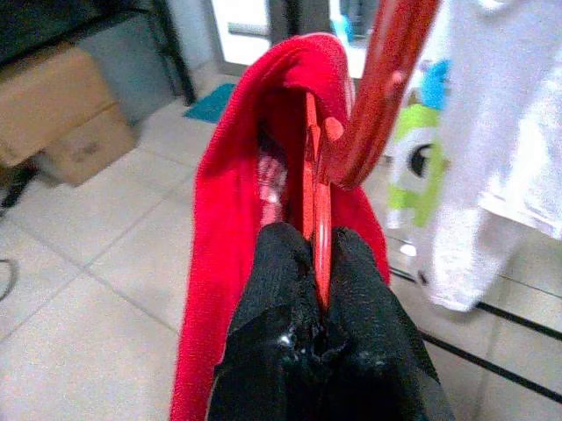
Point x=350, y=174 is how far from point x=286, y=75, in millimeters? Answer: 77 millimeters
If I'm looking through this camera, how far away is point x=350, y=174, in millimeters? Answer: 61 millimeters
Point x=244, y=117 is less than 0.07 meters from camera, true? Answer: Nope
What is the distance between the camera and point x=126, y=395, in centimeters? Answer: 81 centimeters
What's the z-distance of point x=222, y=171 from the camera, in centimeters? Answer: 15 centimeters
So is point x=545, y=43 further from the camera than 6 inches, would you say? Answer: Yep
